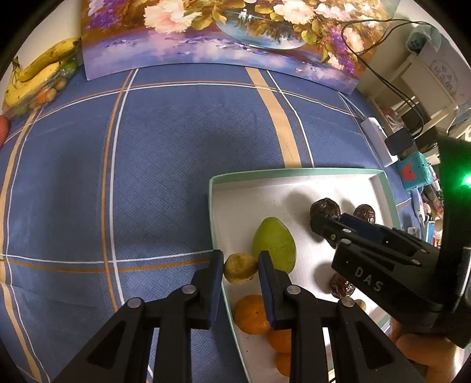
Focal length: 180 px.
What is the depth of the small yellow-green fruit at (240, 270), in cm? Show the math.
Physical size ≈ 2.2 cm
Opposite edges: (240, 252), (240, 284)
Size in pixels = 284 - 252 = 32 px
Depth = focal length * physical size / size in pixels = 180 * 2.2 / 32 = 12.4 cm
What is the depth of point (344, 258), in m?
0.09
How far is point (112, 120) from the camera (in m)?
0.16
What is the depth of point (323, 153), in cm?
23.2
